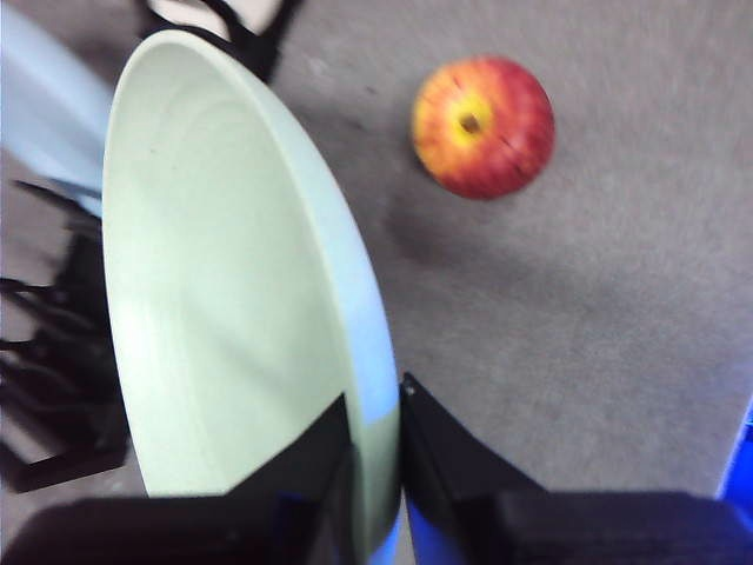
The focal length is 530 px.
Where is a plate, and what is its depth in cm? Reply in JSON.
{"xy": [247, 312], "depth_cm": 19.3}
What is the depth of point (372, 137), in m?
0.352
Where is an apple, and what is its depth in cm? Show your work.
Position in the image: (482, 111)
Opposite edges: (412, 127), (553, 127)
Size in the image = 553 − 412 = 141 px
Physical size ≈ 7.0 cm
Distance = focal length × physical size ÷ size in the image = 530 × 7.0 ÷ 141 = 26.3 cm
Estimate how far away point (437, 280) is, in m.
0.323
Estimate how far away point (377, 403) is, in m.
0.099
